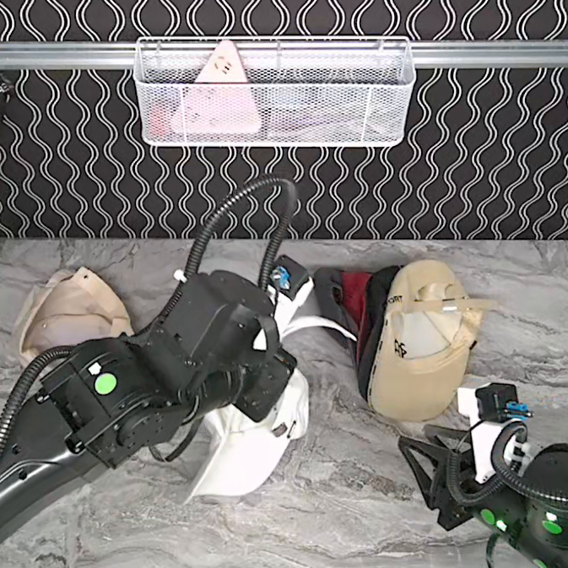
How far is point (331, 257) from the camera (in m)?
1.21
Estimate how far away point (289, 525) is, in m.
0.89
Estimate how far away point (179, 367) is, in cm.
46.6
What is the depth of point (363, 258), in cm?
121.6
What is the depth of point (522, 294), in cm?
117.2
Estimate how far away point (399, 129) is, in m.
0.94
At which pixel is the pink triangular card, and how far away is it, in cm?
(211, 110), 89.4 cm
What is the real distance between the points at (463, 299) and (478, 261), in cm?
21.7
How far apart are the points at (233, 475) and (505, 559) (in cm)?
38.8
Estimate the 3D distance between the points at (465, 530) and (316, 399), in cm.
28.8
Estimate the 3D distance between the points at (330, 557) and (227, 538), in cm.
14.3
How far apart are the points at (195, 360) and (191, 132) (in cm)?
55.1
